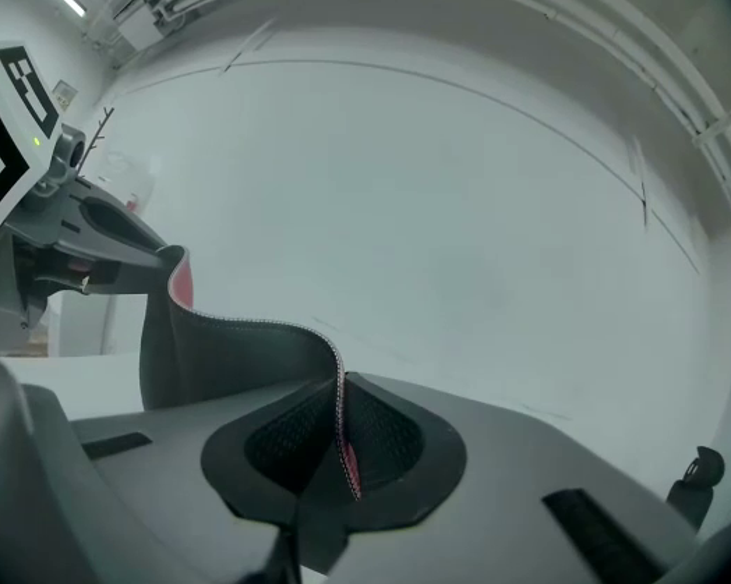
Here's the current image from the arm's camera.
The distance from the camera to pixel (355, 167) comes out to 61.7 cm.
Looking through the camera, pixel (421, 184) is about 59.9 cm away.
Measured point to point, pixel (355, 167) and pixel (528, 271) are 63.5 cm apart.
A straight line from pixel (463, 336) to pixel (421, 184) would be 46.9 cm long.
Taking depth into account, pixel (327, 236) and pixel (250, 308) are 33.4 cm apart.
Looking through the camera, pixel (250, 308) is about 61.2 cm away.
